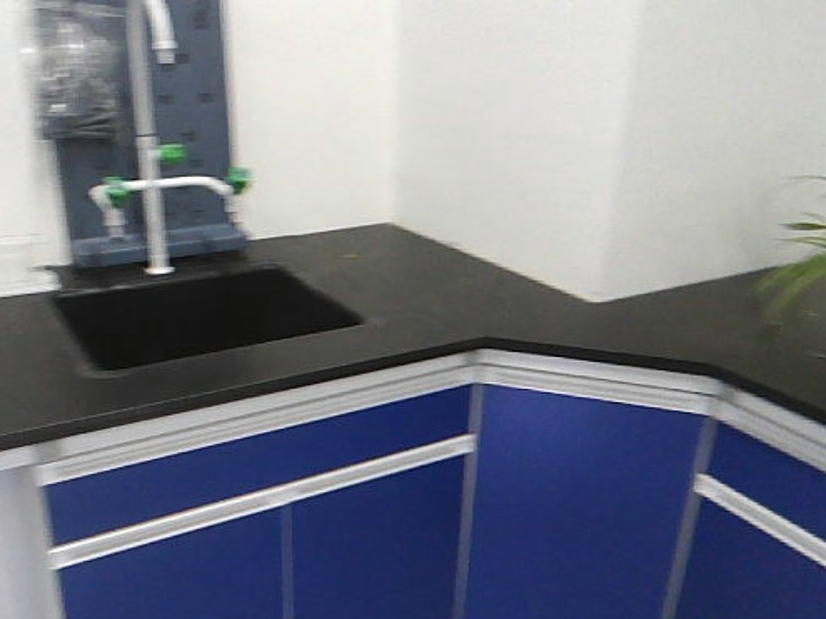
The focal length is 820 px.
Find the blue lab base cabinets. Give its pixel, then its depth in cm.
(669, 531), 151.0 cm
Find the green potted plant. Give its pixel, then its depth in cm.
(791, 291), 142.3 cm
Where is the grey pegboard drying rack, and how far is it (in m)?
(194, 110), 1.765 m
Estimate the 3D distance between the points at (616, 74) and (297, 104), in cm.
73.3
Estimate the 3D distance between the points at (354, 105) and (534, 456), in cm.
97.0
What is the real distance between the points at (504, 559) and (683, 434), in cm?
42.3
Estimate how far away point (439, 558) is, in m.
1.636
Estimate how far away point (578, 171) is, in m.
1.554
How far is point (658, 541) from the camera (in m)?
1.521
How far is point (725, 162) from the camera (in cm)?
159.4
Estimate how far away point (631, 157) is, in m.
1.488
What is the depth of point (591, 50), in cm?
146.5
